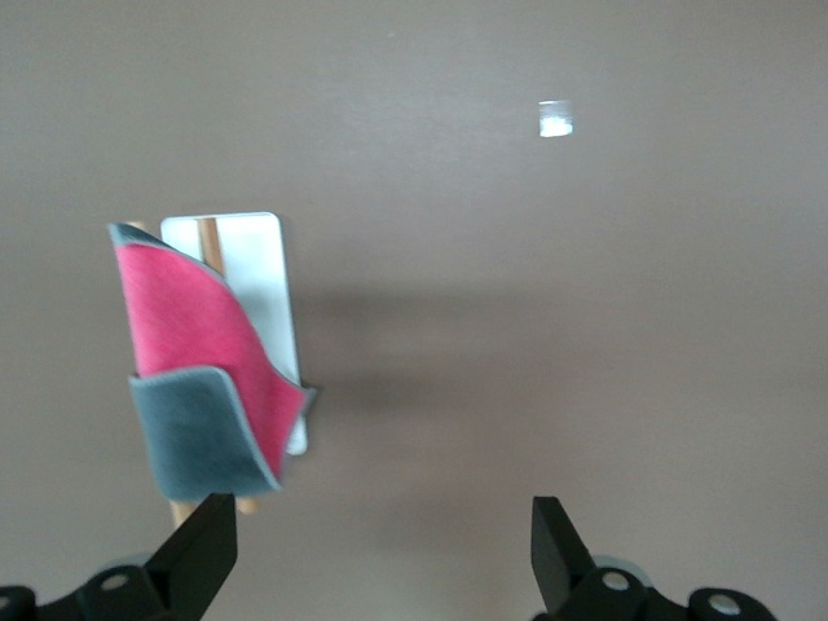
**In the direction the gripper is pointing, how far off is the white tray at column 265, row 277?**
Looks like 31.6 cm.

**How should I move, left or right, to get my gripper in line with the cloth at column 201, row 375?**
It's left for the cloth at column 201, row 375.

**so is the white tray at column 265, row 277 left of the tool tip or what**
yes

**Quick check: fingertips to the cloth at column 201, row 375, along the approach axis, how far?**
19.6 cm along the approach axis.

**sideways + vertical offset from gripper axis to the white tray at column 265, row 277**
Go 13.4 cm to the left and 7.1 cm up.

